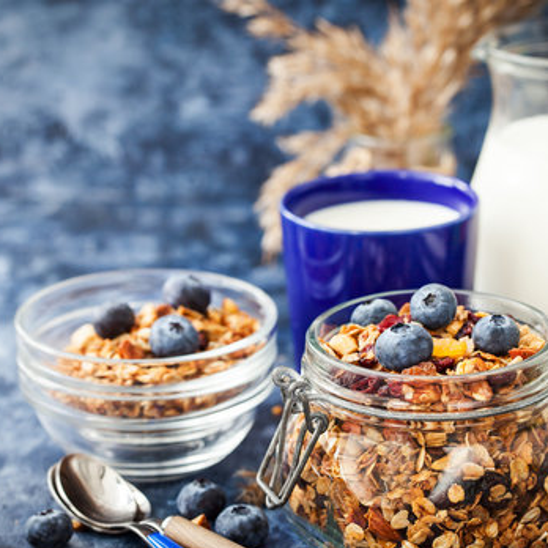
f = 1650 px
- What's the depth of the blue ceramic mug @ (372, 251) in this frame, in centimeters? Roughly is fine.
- Approximately 71 centimeters
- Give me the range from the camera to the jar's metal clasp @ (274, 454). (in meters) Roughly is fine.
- Approximately 0.68 meters
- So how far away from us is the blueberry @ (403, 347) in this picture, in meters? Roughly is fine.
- Approximately 0.61 meters
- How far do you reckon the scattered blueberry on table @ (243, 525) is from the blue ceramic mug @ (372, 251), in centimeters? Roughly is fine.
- Approximately 14 centimeters
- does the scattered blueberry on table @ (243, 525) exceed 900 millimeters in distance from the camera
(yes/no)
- No
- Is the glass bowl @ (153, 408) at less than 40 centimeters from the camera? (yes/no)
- No
